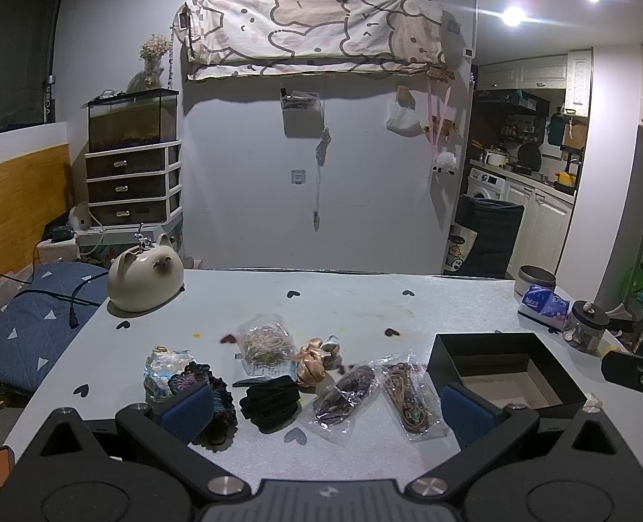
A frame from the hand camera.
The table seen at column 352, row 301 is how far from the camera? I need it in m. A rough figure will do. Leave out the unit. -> 0.73
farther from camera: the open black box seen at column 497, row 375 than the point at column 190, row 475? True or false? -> true
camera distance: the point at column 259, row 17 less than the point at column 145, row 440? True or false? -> false
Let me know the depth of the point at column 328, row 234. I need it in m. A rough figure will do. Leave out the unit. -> 1.46
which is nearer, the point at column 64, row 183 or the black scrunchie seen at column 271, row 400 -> black scrunchie seen at column 271, row 400
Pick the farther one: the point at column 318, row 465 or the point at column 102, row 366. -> point at column 102, row 366
